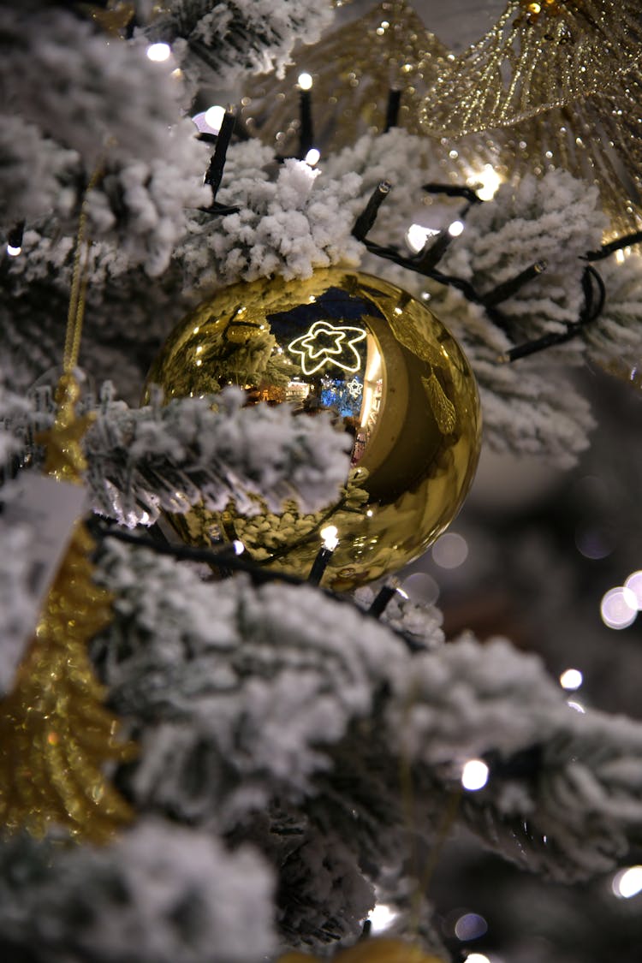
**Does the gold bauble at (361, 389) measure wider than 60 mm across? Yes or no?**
Yes.

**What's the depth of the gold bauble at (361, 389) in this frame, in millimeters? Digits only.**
359

